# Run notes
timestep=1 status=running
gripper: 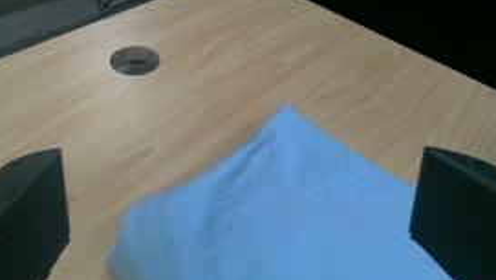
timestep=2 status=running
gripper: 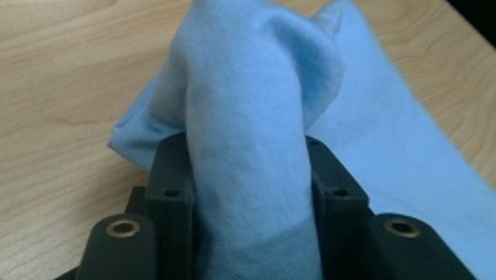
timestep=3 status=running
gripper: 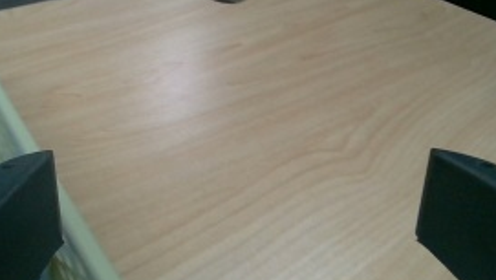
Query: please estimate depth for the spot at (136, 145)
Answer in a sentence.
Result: The estimated depth of the spot at (136, 145) from the camera is 11.0in.
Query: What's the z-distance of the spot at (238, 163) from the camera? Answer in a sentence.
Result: Looking through the camera, the spot at (238, 163) is about 11.0in away.
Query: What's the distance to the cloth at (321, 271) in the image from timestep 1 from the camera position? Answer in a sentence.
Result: In camera coordinates, the cloth at (321, 271) in the image from timestep 1 has a depth of 8.7in.
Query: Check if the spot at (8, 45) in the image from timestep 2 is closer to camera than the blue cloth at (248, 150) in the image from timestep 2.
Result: no
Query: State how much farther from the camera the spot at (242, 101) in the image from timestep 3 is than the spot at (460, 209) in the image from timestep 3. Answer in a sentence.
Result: From the camera, the spot at (242, 101) in the image from timestep 3 is more distant than the spot at (460, 209) in the image from timestep 3 by 9.6in.
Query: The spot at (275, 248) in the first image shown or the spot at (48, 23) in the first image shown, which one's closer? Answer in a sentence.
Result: When the spot at (48, 23) in the first image shown and the spot at (275, 248) in the first image shown are compared by distance to the camera, the closer is the spot at (275, 248) in the first image shown.
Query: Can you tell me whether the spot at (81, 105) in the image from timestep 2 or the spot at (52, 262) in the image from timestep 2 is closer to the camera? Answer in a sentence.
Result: Between the spot at (81, 105) in the image from timestep 2 and the spot at (52, 262) in the image from timestep 2, the lens is nearest to the spot at (52, 262) in the image from timestep 2.
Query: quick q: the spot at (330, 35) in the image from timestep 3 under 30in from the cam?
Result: yes
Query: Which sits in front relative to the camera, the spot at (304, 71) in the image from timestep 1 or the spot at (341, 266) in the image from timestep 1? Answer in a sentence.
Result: Looking at the spot at (304, 71) in the image from timestep 1 and the spot at (341, 266) in the image from timestep 1, the camera sits closer to the spot at (341, 266) in the image from timestep 1.
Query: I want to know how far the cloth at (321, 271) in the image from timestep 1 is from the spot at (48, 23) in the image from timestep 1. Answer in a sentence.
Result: Taking depth into account, the cloth at (321, 271) in the image from timestep 1 and the spot at (48, 23) in the image from timestep 1 are 61.6in apart.
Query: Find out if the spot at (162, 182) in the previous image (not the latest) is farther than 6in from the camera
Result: no
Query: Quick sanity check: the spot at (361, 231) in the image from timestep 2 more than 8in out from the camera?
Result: no
